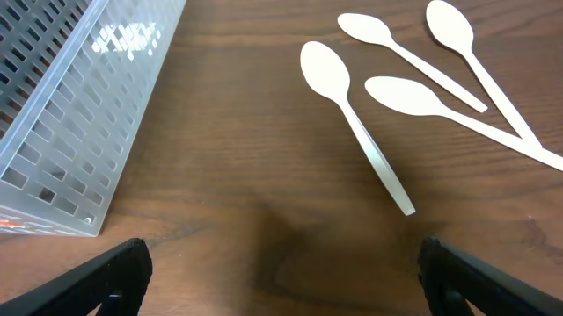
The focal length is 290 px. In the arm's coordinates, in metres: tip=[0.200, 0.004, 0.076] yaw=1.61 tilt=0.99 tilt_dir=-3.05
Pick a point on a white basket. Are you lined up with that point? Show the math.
White basket: at (84, 46)
Where the gripper would land if lowered straight down: (289, 293)
Error right in the picture ≈ -0.123 m
Error up in the picture ≈ 0.130 m
Picture right, in the arm's axes = (cos(yaw), sin(yaw)) = (cos(1.61), sin(1.61)) = (-0.039, 0.999)
Picture up, in the arm's axes = (-sin(yaw), cos(yaw)) = (-0.999, -0.039)
Move = error right × picture right + error up × picture up = -0.123 × (-0.039, 0.999) + 0.130 × (-0.999, -0.039) = (-0.125, -0.128) m
Goal = tip + move = (0.200, 0.004) + (-0.125, -0.128) = (0.075, -0.124) m
Length of the move = √((-0.125)² + (-0.128)²) = 0.179 m
Lined up (within 0.02 m)? 0.179 ≥ 0.02, so no
